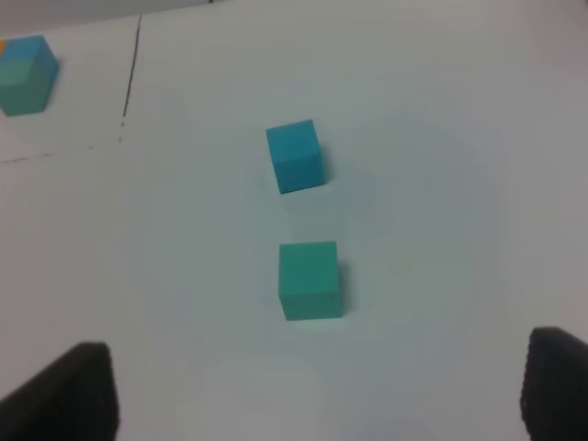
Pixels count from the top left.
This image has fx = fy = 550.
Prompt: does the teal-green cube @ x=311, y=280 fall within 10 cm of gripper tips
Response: Nope

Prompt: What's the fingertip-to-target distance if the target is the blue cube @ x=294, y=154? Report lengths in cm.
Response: That's about 33.3 cm.

